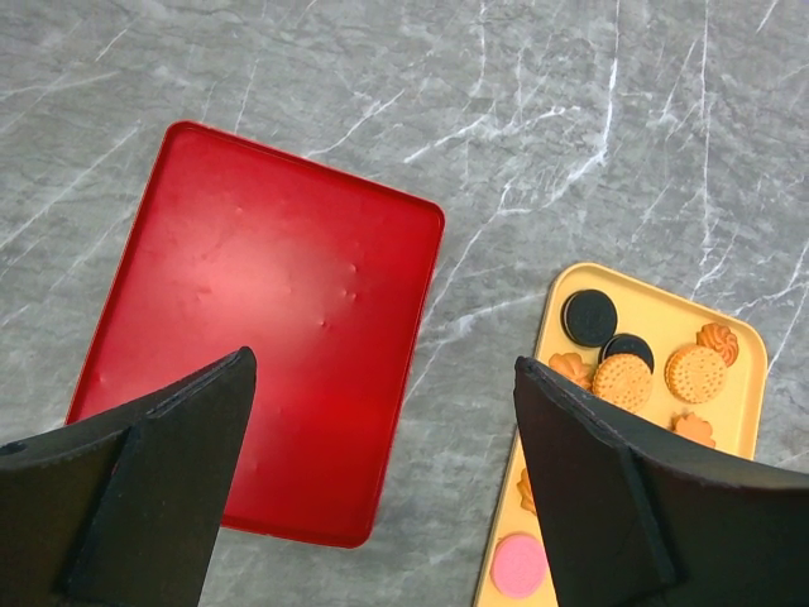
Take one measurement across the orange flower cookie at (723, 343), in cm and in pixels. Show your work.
Actual span ≈ 3.9 cm
Edges: (702, 327), (737, 354)
Span in pixels = √((737 - 702)² + (354 - 327)²) = 44 px
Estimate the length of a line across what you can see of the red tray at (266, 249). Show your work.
Actual span ≈ 20.3 cm
Edges: (111, 290), (404, 389)
Span in pixels = √((404 - 111)² + (389 - 290)²) = 309 px
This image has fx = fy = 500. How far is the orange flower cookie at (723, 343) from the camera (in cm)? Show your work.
Distance from the camera = focal length × actual span / span in pixels = 500 × 3.9 / 44 = 44.3 cm
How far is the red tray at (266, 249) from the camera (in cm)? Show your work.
Distance from the camera = focal length × actual span / span in pixels = 500 × 20.3 / 309 = 32.8 cm
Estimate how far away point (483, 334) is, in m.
0.377
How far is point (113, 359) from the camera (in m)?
0.309
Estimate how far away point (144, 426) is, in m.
0.088
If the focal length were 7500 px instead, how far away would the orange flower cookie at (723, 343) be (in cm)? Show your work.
Distance from the camera = focal length × actual span / span in pixels = 7500 × 3.9 / 44 = 664.8 cm
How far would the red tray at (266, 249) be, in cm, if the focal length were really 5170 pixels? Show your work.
Distance from the camera = focal length × actual span / span in pixels = 5170 × 20.3 / 309 = 339.6 cm
